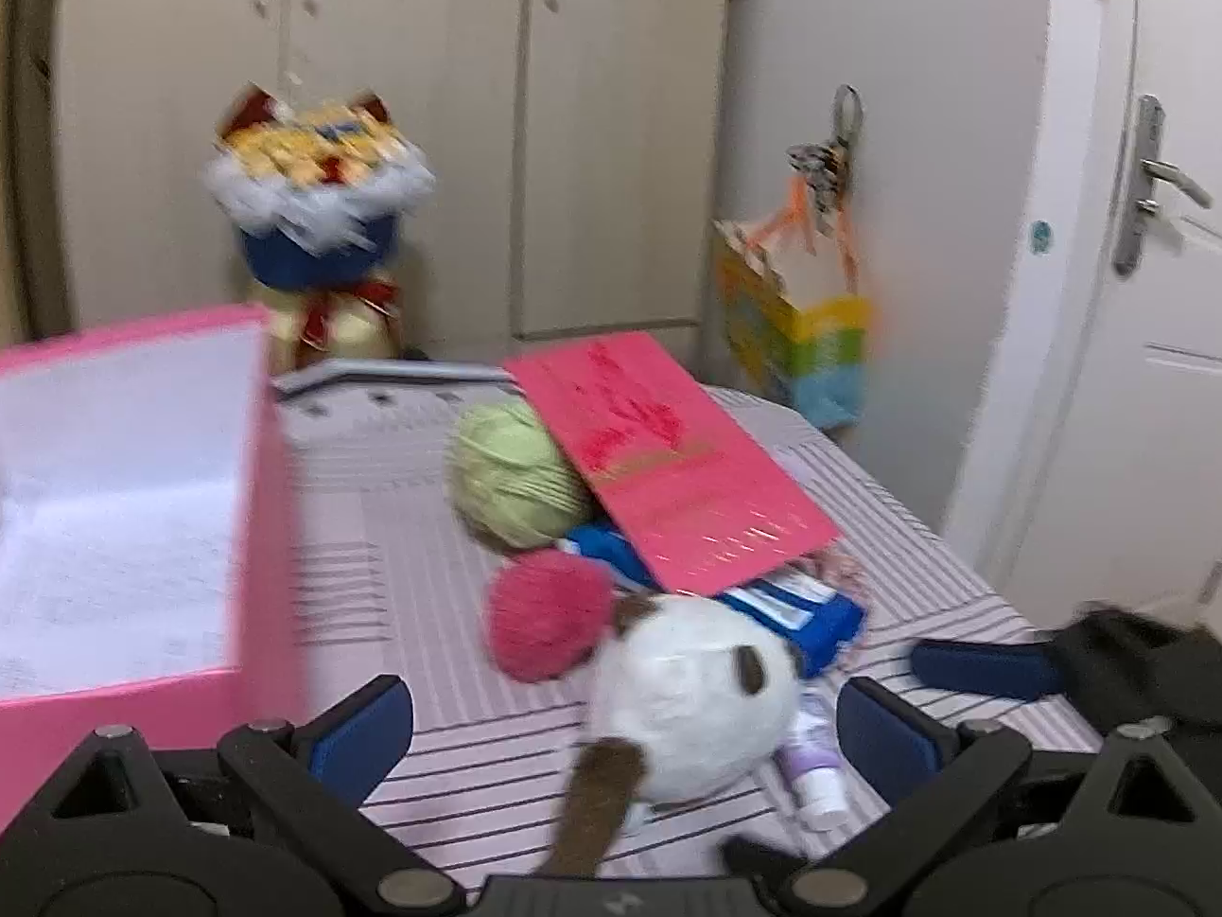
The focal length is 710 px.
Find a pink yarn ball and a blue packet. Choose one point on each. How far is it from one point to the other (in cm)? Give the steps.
Pink yarn ball: at (549, 622), depth ≈ 28.2 cm
Blue packet: at (800, 617), depth ≈ 27.9 cm
Gap in the image plane ≈ 10.2 cm
Depth gap = 28.2 − 27.9 = 0.3 cm
Distance = √(gap in the image plane² + depth gap²) = √(10.2² + 0.3²) = 10.2 cm
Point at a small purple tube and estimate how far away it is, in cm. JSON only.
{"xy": [814, 768], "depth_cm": 24.0}
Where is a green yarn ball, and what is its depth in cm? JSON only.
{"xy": [512, 475], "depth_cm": 33.5}
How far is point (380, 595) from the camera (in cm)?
33.3
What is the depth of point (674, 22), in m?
0.93
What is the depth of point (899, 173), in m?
0.73
